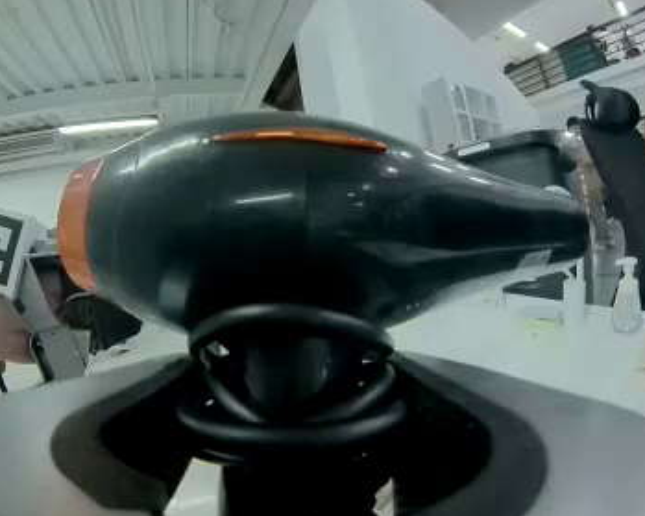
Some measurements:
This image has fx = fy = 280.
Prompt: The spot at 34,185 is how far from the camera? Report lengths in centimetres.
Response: 289.9 cm.

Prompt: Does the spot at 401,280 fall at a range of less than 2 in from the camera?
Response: No.

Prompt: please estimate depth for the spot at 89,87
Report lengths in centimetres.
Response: 214.9 cm.

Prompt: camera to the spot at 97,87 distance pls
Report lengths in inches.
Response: 86.1 in.

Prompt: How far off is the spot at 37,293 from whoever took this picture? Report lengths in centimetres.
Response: 15.1 cm.

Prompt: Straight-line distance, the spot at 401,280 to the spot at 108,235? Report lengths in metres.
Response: 0.092 m.

